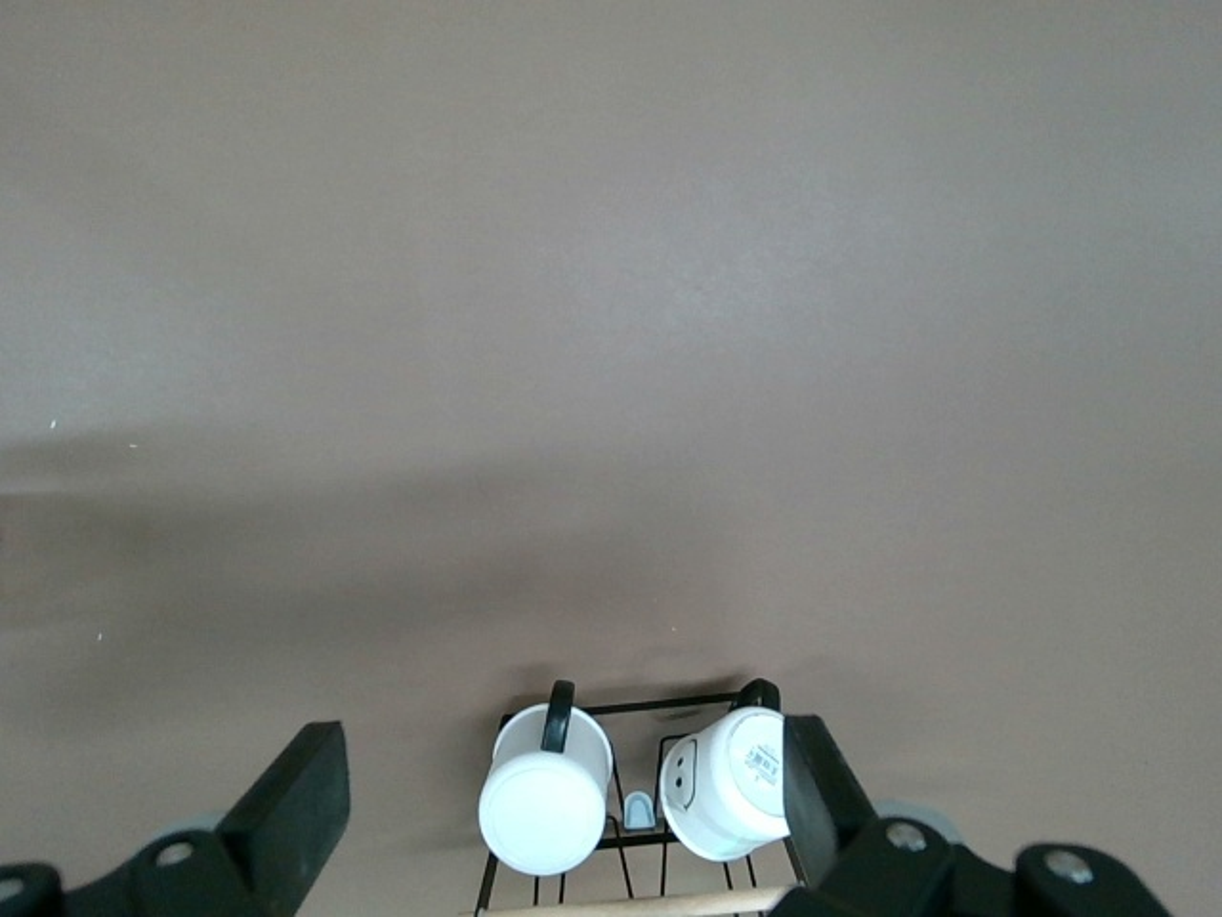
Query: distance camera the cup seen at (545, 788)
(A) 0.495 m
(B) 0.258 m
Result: A
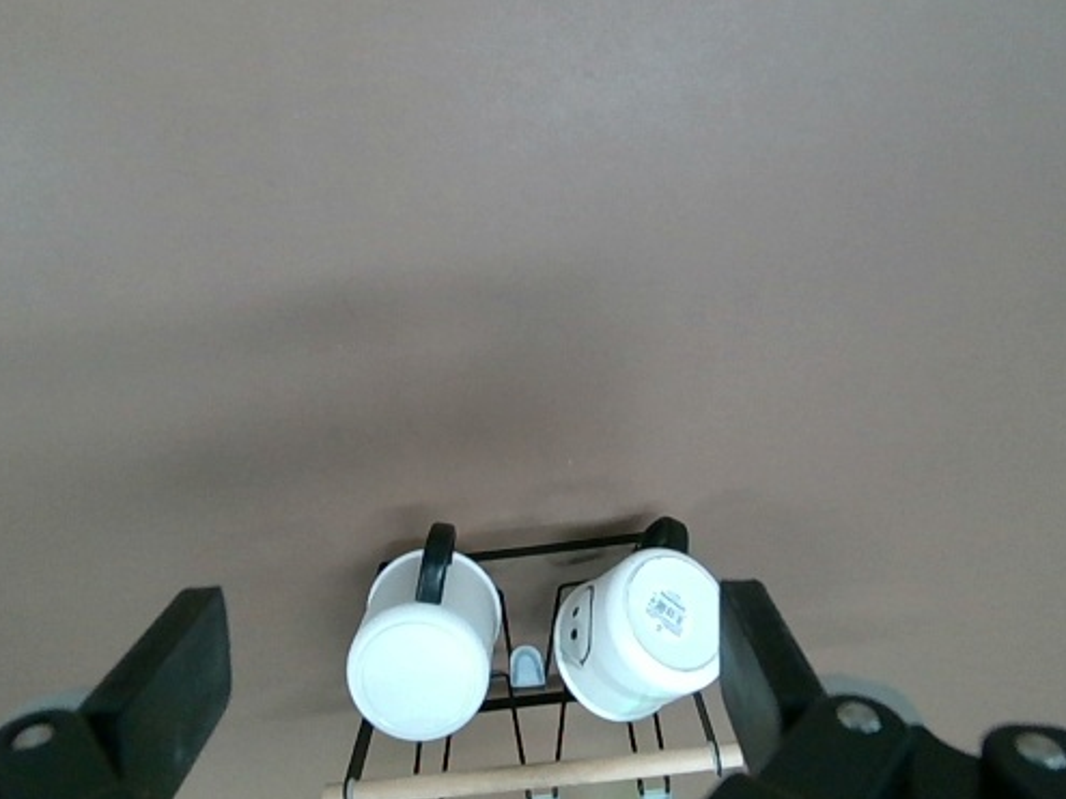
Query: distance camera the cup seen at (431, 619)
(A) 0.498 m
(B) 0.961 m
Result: A
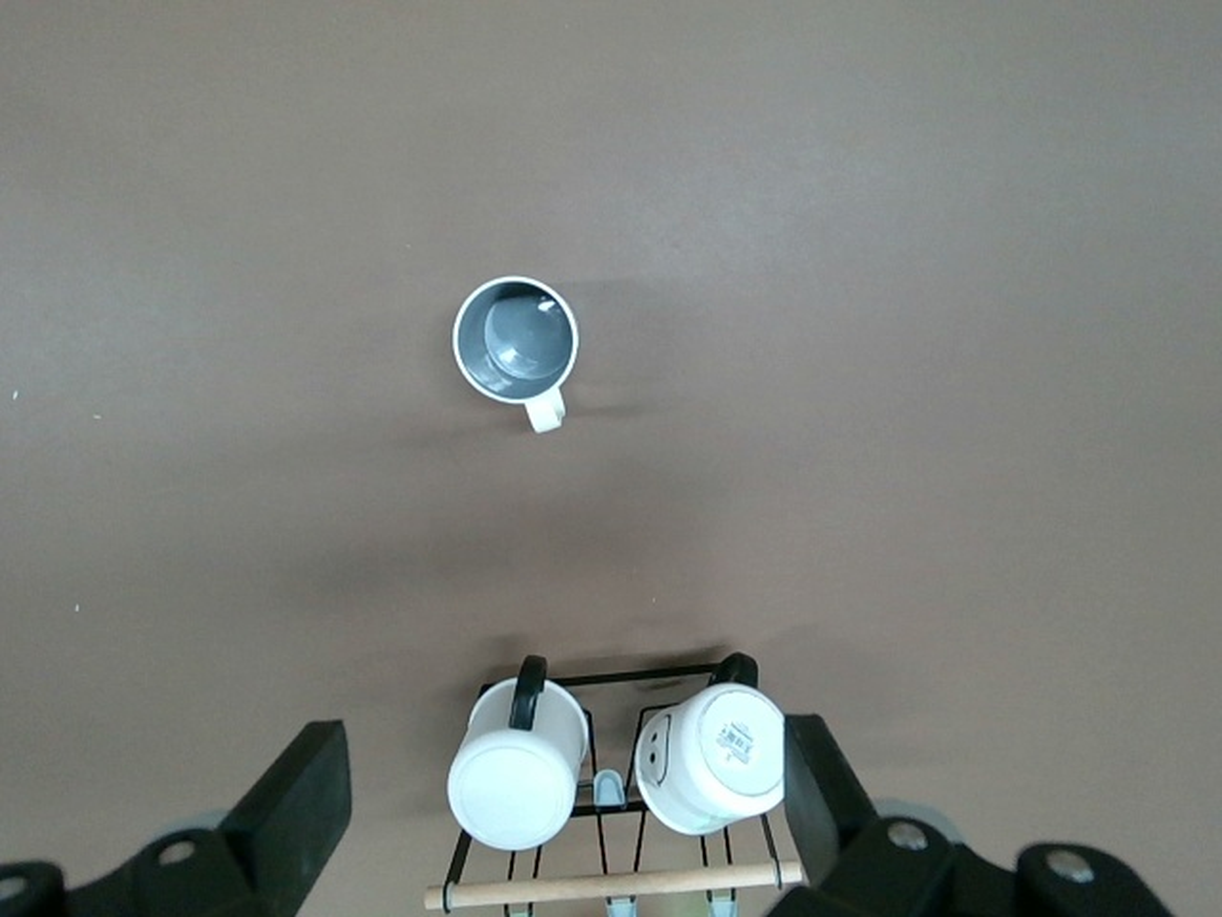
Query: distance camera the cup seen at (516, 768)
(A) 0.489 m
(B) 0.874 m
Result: A
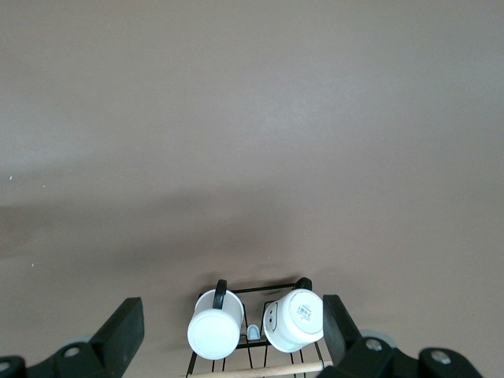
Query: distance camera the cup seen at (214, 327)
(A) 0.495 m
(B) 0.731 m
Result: A
